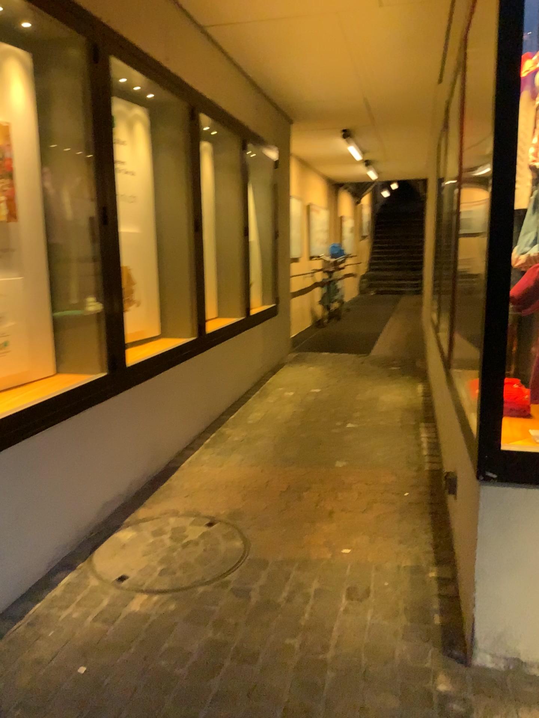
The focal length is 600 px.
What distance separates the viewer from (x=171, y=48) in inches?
137

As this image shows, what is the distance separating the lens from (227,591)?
218 centimetres

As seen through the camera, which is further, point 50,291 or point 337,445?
point 337,445

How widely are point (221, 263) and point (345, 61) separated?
1.76 m

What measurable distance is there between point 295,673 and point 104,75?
2.48 metres

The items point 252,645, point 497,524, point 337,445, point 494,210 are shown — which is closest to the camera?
point 494,210

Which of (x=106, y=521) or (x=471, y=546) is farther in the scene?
(x=106, y=521)

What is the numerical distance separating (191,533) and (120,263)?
70.8 inches

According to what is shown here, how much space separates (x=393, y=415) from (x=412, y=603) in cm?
240

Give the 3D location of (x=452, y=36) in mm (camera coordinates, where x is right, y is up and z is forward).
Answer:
(800, 1372, 2596)

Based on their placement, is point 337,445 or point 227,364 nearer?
point 337,445

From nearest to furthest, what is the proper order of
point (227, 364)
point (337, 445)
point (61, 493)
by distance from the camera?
point (61, 493)
point (337, 445)
point (227, 364)

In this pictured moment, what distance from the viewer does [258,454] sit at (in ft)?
11.8

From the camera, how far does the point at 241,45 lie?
13.3 feet

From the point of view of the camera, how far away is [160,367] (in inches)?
136

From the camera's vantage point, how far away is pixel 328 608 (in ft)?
6.80

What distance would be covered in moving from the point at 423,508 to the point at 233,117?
3343 mm

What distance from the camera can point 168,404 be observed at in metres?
3.63

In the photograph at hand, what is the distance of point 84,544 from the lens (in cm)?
257

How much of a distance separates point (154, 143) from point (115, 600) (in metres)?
2.70

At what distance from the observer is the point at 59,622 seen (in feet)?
6.55

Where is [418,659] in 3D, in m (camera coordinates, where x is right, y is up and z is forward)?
(0.46, -0.94, 1.81)

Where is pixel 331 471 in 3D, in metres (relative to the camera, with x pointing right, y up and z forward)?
(0.35, -0.68, 3.36)
